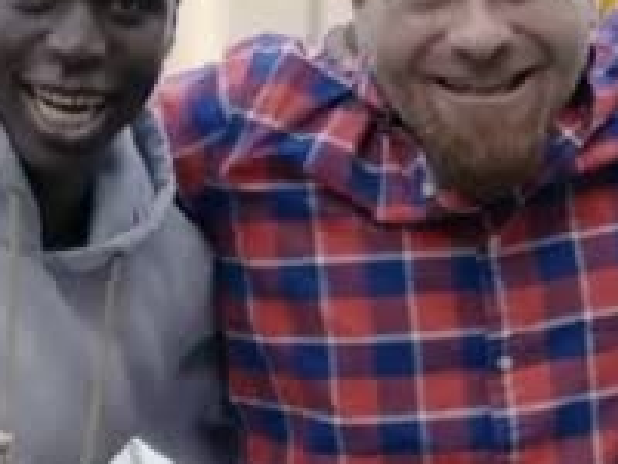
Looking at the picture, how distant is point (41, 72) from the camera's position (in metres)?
4.15

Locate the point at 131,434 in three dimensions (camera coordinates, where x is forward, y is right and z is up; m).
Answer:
(4.43, -0.20, -0.22)

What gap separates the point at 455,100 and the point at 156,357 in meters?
0.43

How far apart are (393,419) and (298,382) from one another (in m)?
0.12

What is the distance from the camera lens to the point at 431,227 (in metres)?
4.50

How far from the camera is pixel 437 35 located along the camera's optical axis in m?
4.35

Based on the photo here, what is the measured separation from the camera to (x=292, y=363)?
4.54 metres

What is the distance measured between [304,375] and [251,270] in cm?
13

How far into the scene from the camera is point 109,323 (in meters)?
4.30

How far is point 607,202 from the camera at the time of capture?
14.9 ft

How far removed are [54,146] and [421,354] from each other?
559 millimetres

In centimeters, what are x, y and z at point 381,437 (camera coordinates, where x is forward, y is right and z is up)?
(450, 8, -23)

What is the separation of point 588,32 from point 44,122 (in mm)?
676

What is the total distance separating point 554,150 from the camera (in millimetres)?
4501

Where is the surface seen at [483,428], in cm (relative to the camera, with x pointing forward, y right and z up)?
(448, 20, -22)

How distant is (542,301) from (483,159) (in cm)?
22

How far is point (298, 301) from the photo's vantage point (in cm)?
454

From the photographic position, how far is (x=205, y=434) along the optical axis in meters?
4.68
